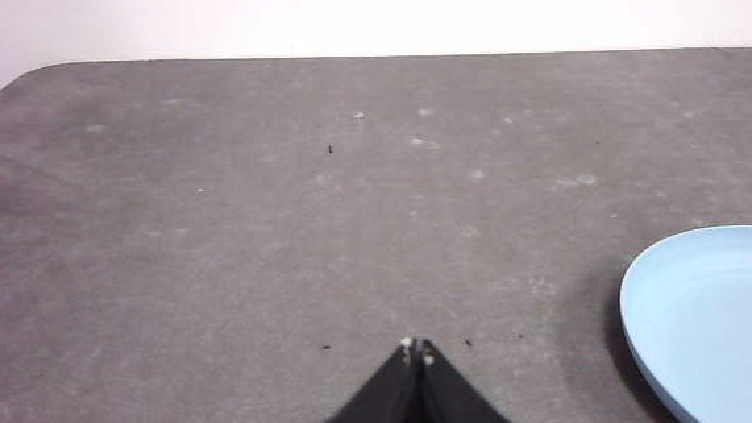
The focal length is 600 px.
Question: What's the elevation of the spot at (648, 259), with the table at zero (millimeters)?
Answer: Its height is 21 millimetres.

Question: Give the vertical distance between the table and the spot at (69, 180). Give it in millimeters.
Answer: Its height is 0 millimetres.

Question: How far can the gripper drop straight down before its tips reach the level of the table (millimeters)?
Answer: The tips are 123 millimetres up.

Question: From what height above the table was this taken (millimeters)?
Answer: It's 214 millimetres up.

